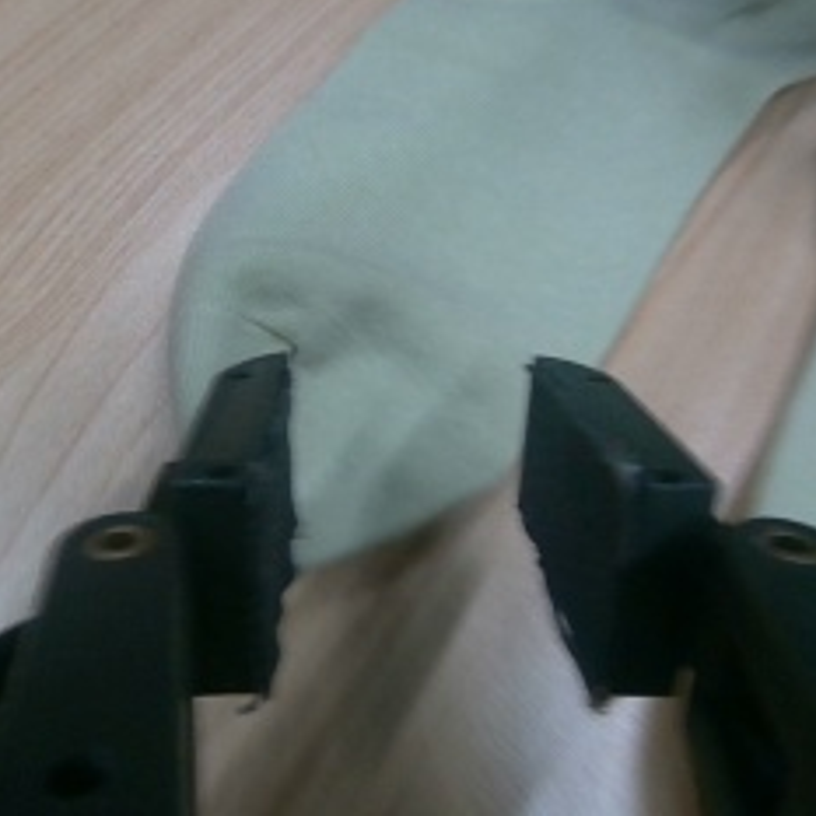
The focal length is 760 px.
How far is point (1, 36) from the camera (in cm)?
16.2
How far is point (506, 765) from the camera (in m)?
0.109
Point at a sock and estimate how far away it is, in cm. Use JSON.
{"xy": [436, 236], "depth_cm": 14.6}
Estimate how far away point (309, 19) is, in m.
0.170
